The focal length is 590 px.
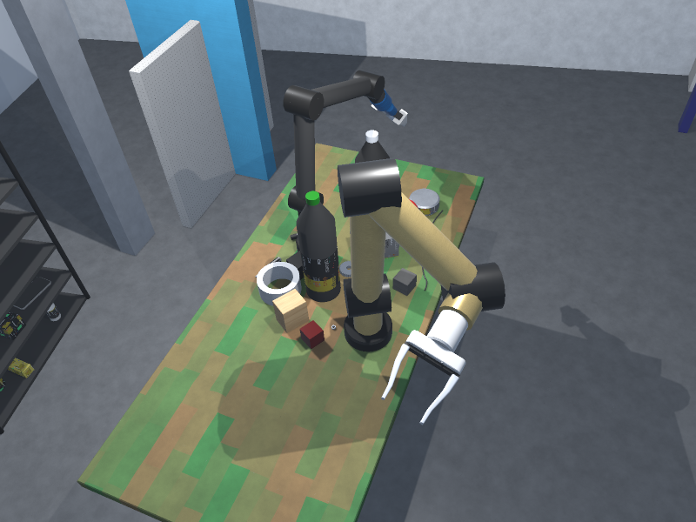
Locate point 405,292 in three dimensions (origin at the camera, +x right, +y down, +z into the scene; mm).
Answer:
(143, 79, 1464)

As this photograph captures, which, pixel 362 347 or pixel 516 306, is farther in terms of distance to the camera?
pixel 516 306

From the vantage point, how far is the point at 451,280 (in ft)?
3.38

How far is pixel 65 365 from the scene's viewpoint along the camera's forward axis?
2.28 metres

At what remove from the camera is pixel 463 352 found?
7.330 ft

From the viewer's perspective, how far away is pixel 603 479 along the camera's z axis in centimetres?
188.6

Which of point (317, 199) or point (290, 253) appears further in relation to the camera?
point (290, 253)

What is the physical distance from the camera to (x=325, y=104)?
135.2 cm

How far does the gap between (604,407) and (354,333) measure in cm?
116.9

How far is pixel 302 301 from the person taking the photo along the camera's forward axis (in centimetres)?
138.0

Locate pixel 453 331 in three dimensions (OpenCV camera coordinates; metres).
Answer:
(0.179, 0.119, 1.003)

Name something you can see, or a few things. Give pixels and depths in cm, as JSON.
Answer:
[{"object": "cube", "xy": [311, 334], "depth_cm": 135.8}, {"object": "bottle", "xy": [318, 250], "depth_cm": 133.5}, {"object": "block", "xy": [404, 282], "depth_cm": 144.7}]

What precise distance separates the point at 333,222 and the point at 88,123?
135.2 centimetres

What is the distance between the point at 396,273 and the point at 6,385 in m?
1.62

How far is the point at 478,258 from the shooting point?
8.384 ft

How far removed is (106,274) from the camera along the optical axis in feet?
8.51

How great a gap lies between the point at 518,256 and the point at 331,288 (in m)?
1.36

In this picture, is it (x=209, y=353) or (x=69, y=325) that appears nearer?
(x=209, y=353)
